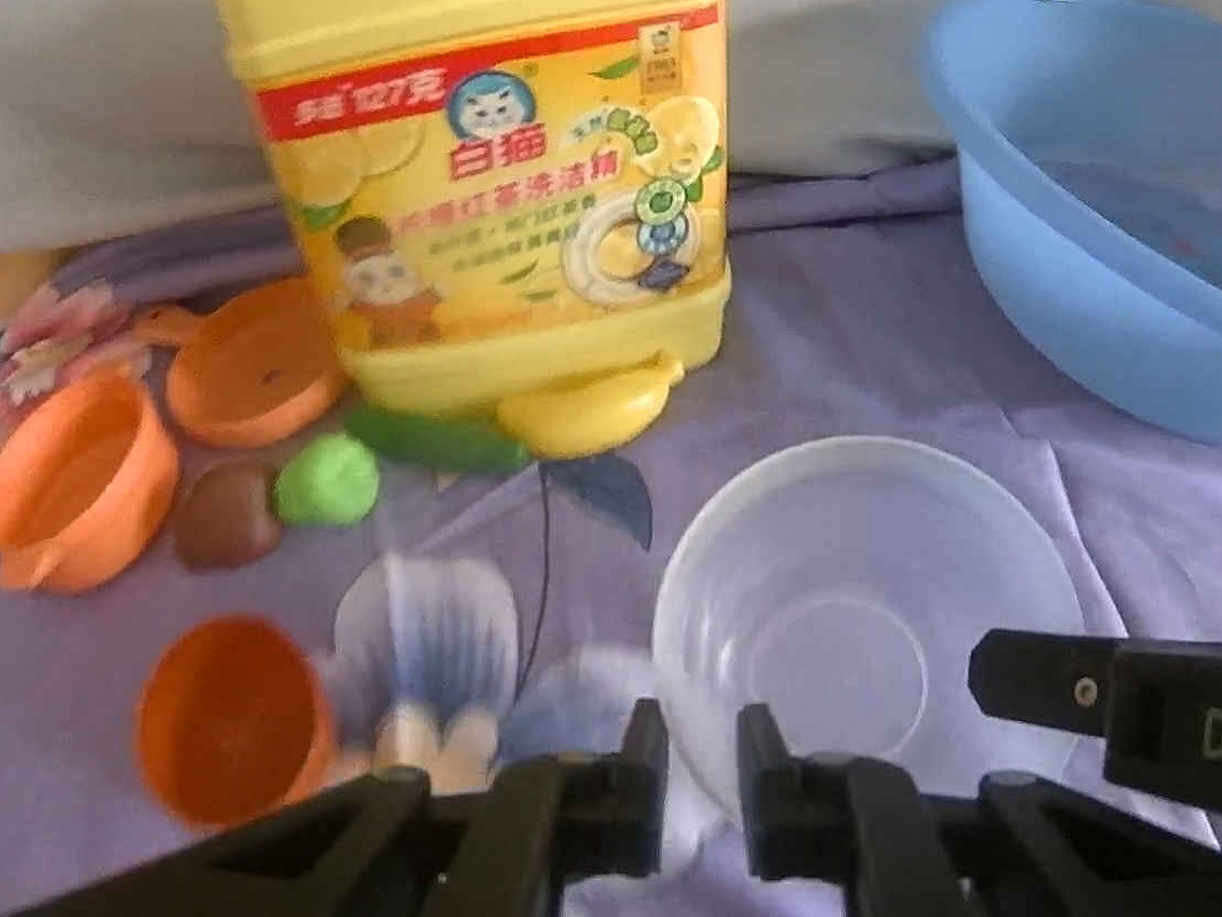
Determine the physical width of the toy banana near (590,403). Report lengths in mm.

26 mm or so.

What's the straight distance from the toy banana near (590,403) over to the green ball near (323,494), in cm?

~10.0 cm

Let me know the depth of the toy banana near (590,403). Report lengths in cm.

It's 29.0 cm away.

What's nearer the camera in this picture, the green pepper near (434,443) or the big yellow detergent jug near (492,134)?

the big yellow detergent jug

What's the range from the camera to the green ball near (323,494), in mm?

The green ball near (323,494) sits about 266 mm away.

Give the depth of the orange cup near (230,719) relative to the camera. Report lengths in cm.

About 21.8 cm from the camera.

